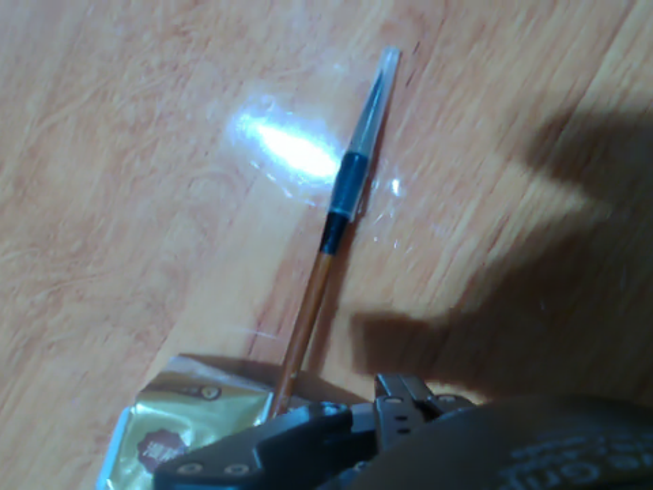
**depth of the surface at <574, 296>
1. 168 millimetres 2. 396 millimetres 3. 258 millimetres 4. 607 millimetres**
3

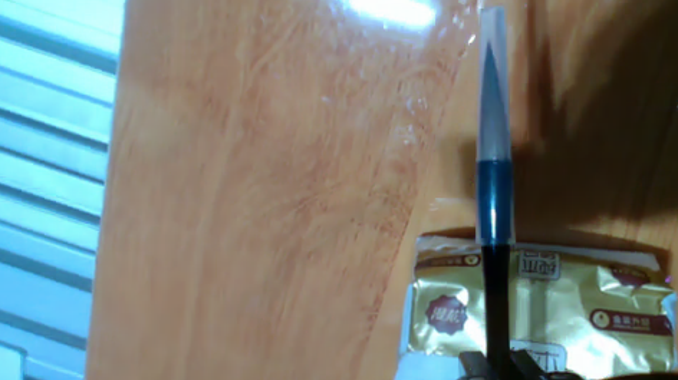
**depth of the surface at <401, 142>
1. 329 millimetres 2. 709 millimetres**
1

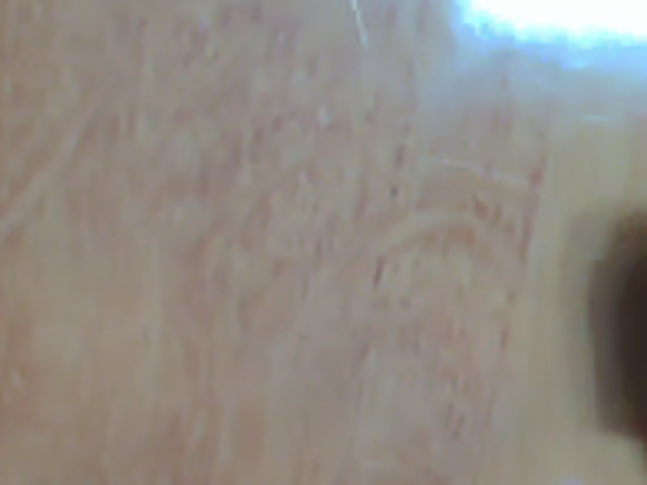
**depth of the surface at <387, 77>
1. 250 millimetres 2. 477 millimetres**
1

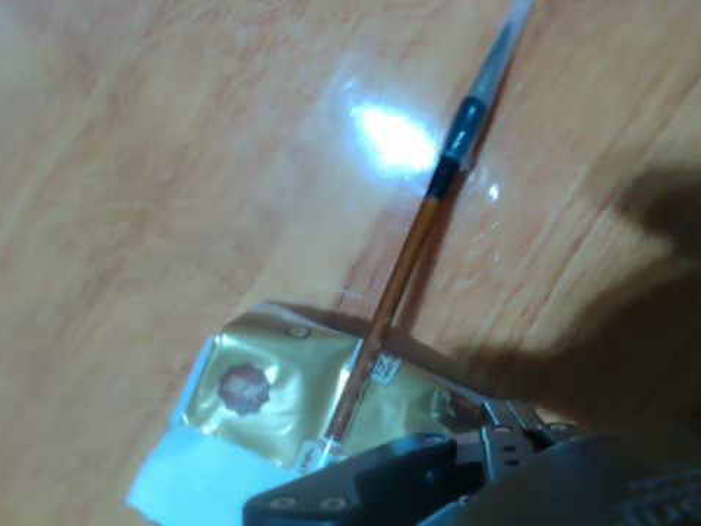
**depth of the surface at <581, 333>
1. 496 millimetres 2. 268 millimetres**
2

